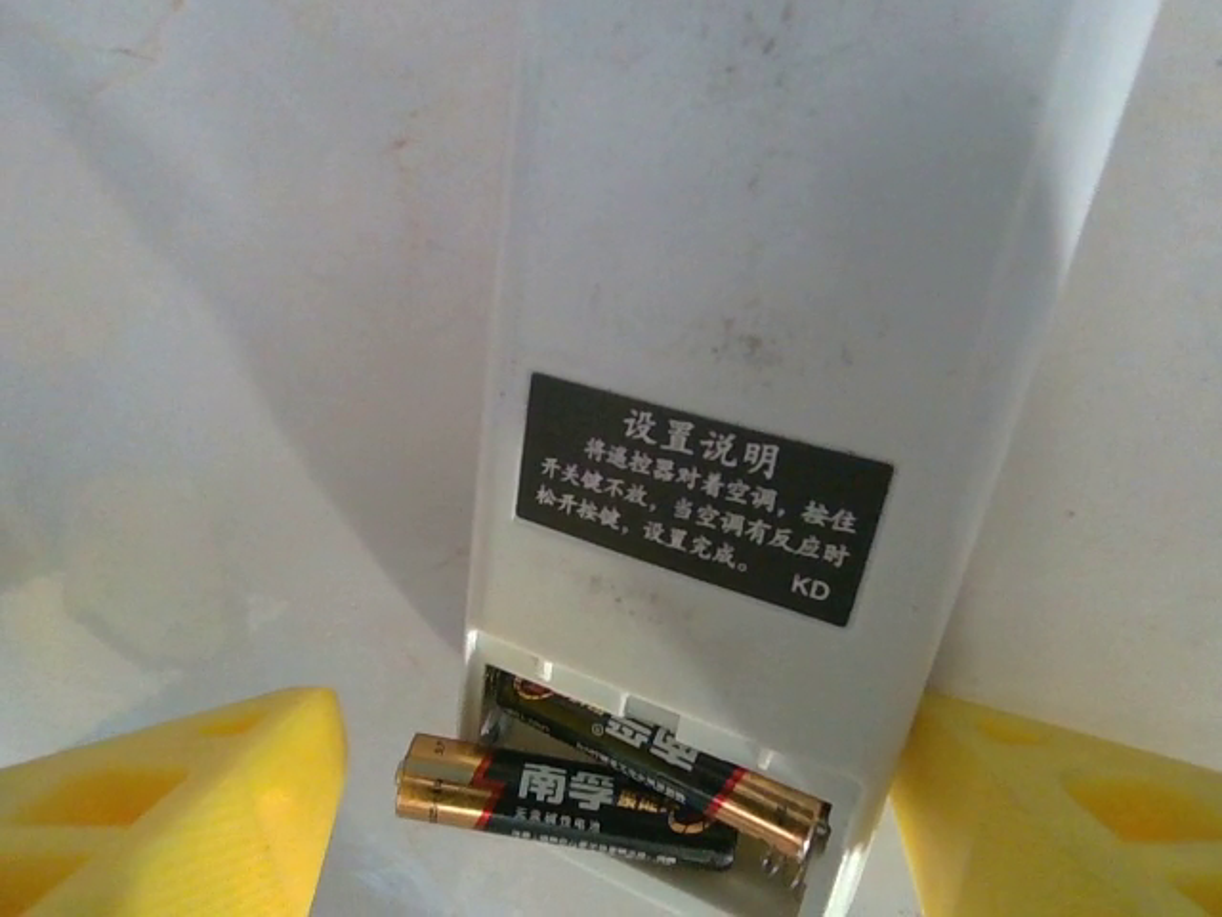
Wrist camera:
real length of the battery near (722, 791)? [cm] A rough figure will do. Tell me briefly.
The real-world length of the battery near (722, 791) comes to approximately 4 centimeters.
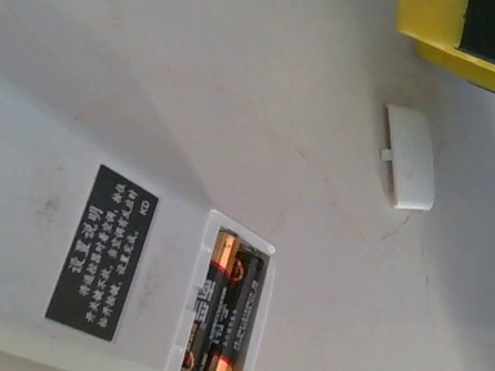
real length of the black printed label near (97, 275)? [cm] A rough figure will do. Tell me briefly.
The real-world length of the black printed label near (97, 275) comes to approximately 4 centimeters.
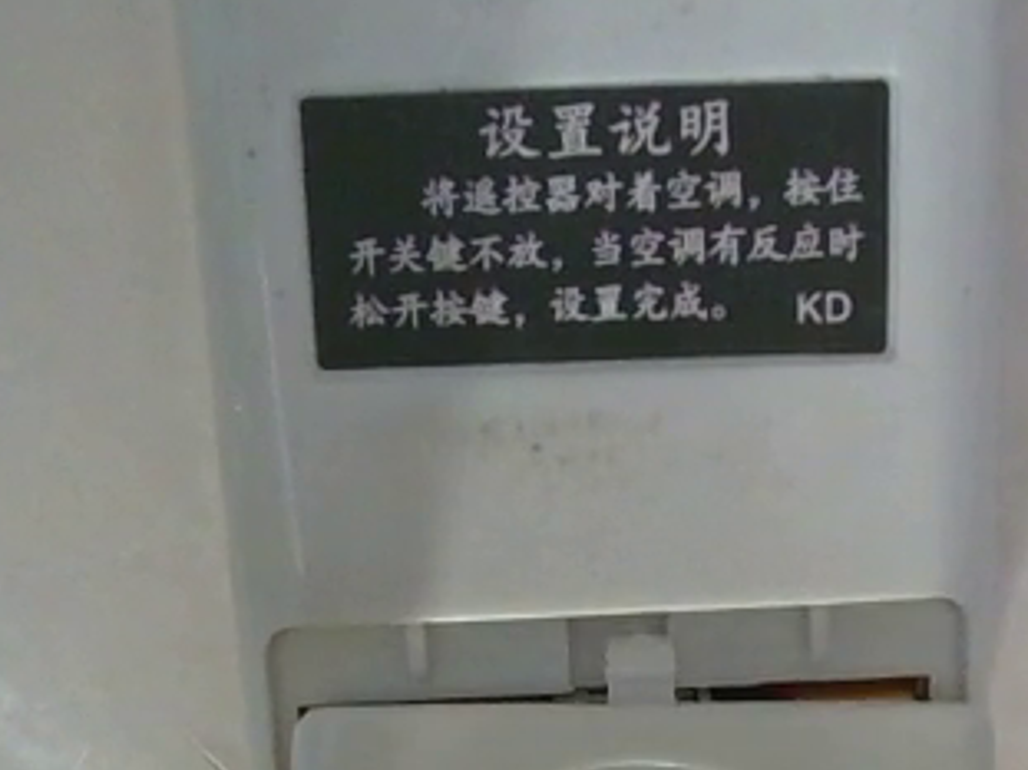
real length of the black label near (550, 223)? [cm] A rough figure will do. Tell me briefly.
The real-world length of the black label near (550, 223) comes to approximately 4 centimeters.
